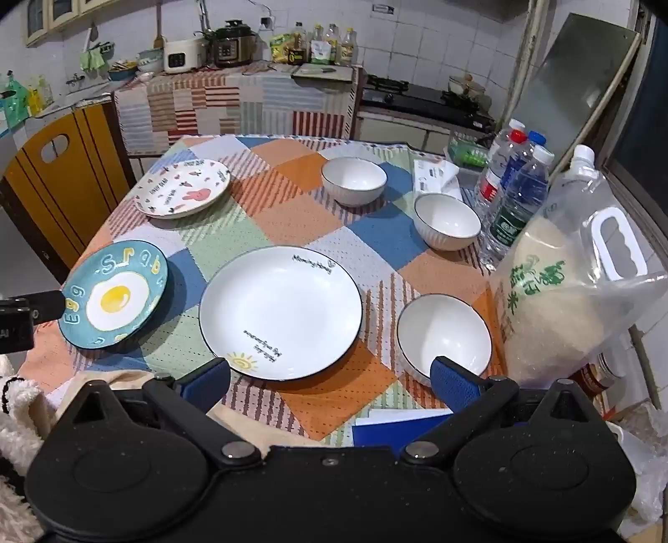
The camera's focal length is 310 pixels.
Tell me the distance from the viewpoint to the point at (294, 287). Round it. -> 42 centimeters
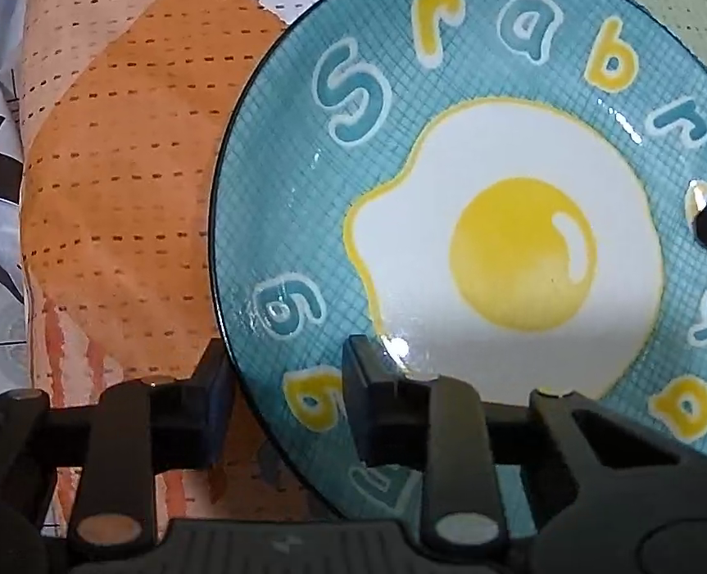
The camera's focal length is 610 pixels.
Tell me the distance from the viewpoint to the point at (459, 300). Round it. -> 19 centimeters
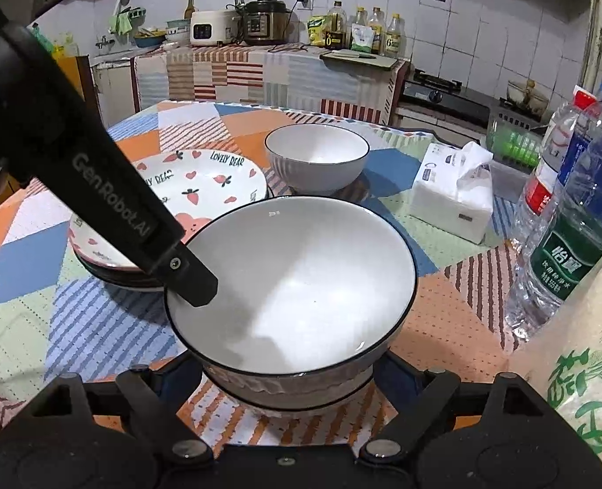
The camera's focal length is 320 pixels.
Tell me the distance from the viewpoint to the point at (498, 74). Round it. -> 124 centimeters
